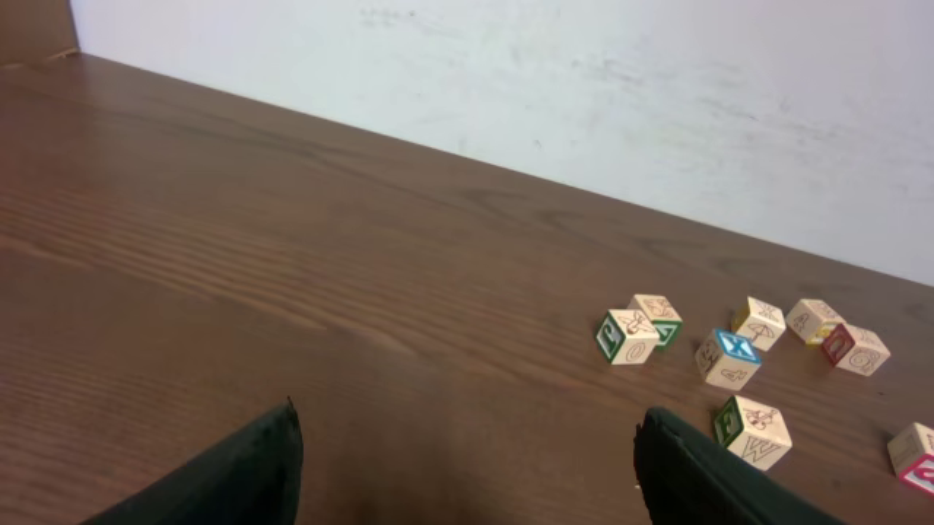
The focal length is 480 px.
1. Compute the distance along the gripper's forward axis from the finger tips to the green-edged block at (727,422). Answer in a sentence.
In the gripper's forward direction, the gap from the tips to the green-edged block at (727,422) measures 0.160m.
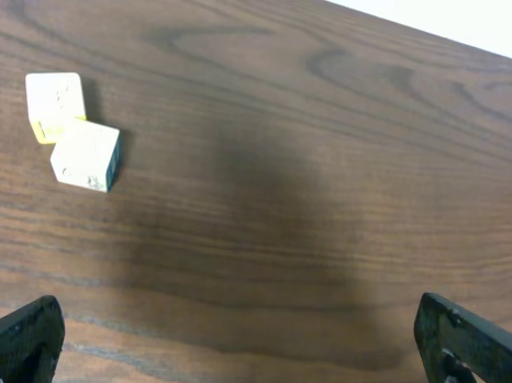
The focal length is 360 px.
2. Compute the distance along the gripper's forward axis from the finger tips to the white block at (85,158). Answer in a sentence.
In the gripper's forward direction, the gap from the tips to the white block at (85,158) measures 0.117m.
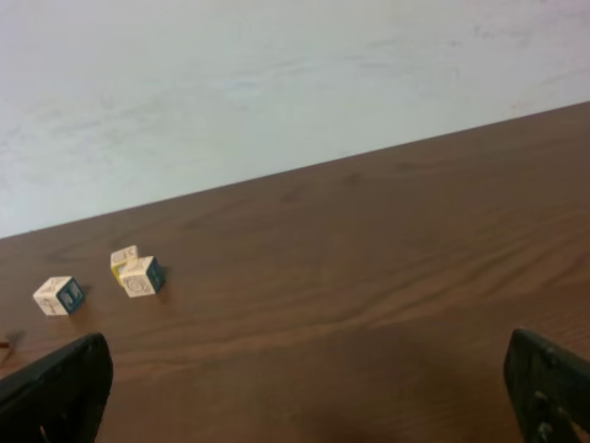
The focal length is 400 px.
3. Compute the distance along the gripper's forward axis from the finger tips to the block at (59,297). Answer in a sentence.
In the gripper's forward direction, the gap from the tips to the block at (59,297) measures 0.265m.
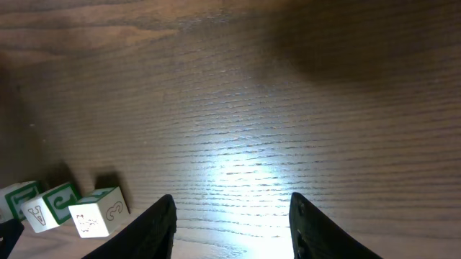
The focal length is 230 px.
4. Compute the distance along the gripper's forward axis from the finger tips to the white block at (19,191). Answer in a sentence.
In the gripper's forward direction, the gap from the tips to the white block at (19,191) measures 0.095m.
